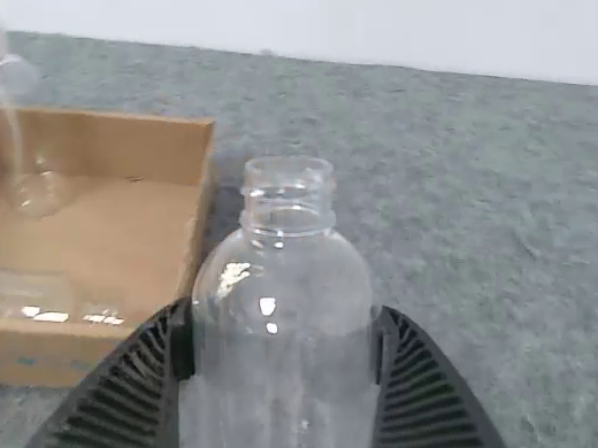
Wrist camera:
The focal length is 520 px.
### Which is the far one, point column 533, row 438 or point column 87, row 197?
Point column 87, row 197

### Which is the far one, point column 159, row 293 or point column 86, row 178?
Point column 86, row 178

### Which is the far one, point column 284, row 231 or point column 519, row 259?
Point column 519, row 259

### Where along the depth axis is point column 60, row 148, counting from the camera? In millimeters, please.
381 mm

